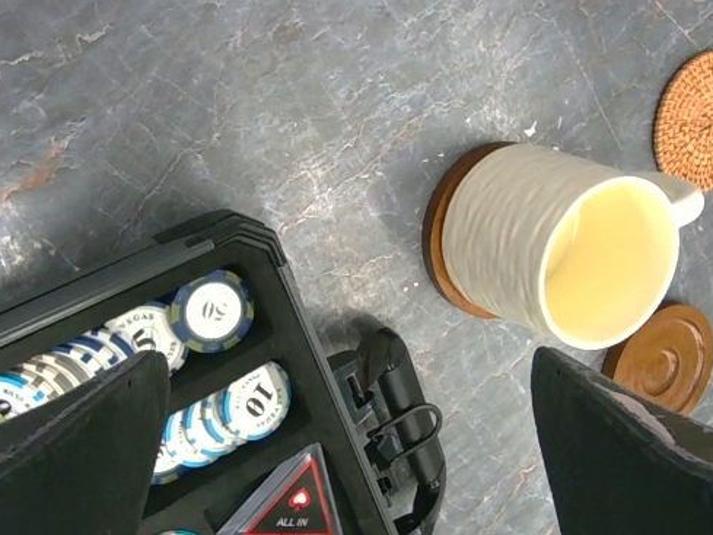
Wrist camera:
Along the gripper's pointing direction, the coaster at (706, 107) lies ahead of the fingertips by 29 centimetres.
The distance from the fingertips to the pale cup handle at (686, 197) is 27 centimetres.
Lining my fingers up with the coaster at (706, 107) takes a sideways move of 25 centimetres to the right.
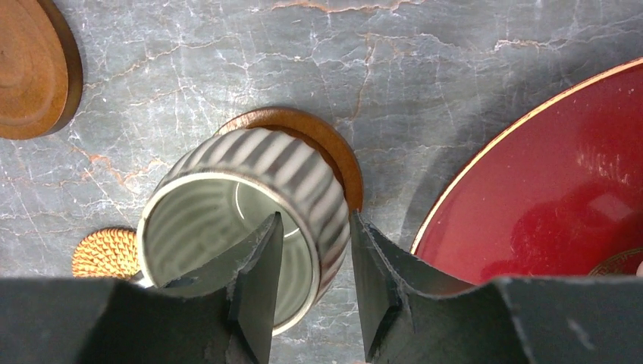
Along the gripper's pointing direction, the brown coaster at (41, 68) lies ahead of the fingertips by 11 centimetres.
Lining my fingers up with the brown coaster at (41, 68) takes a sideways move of 18 centimetres to the left.
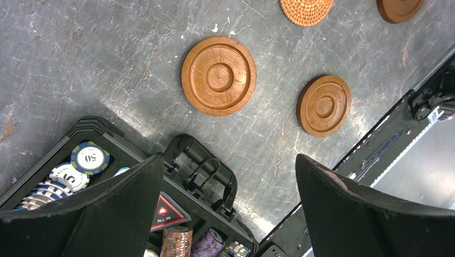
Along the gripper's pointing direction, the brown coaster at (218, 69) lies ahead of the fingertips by 19 centimetres.
